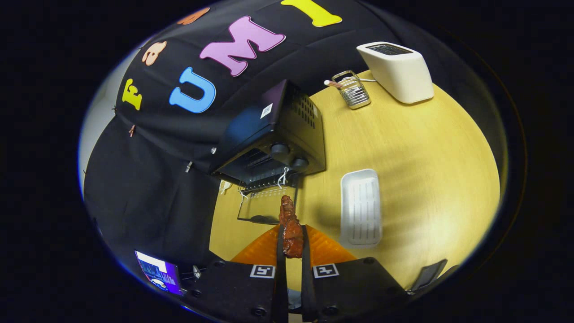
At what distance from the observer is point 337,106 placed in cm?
44.4

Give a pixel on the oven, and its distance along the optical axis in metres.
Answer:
(273, 139), 0.258 metres

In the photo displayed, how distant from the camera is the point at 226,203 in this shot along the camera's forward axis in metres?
0.68

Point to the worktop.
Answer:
[426,170]

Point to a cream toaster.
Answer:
(397, 69)

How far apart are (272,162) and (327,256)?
0.42 m

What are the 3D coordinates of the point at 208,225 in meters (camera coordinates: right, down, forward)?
(-0.654, 0.526, 0.949)

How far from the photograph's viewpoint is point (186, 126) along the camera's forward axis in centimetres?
77.8

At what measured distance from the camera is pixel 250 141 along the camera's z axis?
275 mm

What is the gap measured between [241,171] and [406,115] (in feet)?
1.83

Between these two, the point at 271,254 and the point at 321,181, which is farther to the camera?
the point at 321,181

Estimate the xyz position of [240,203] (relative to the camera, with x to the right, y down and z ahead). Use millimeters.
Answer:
(-209, 172, 566)

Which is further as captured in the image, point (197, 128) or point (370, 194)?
point (197, 128)

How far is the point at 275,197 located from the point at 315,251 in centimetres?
35.6

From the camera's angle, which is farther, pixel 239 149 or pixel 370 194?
pixel 239 149

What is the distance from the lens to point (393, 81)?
217mm

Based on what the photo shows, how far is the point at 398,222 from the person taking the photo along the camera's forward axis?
0.623 feet

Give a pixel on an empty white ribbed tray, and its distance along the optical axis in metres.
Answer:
(361,207), 0.230 metres

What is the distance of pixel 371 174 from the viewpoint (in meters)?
0.23

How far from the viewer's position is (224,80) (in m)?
0.58

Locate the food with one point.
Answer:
(290, 226)

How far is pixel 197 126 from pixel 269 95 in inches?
28.90

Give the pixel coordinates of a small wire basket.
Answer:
(354, 89)
